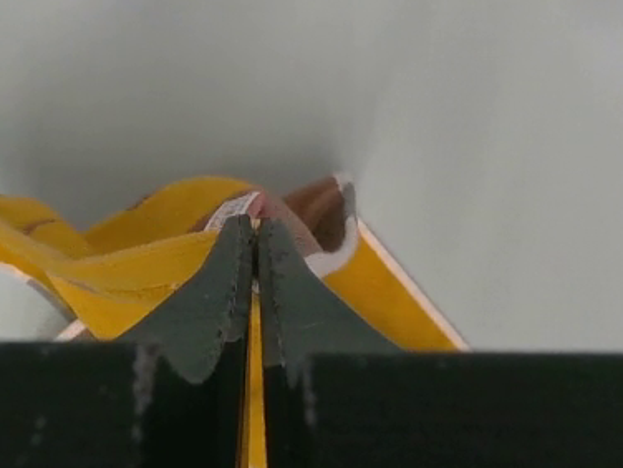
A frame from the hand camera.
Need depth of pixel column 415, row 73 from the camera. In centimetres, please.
Looks like 38.6 cm.
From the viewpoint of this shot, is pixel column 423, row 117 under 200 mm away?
No.
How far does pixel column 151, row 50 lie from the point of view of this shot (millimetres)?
Roughly 380 mm from the viewpoint.
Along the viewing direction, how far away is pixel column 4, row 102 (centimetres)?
Depth: 37.6 cm.
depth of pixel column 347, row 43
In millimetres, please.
385 mm.
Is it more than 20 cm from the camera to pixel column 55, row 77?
Yes.
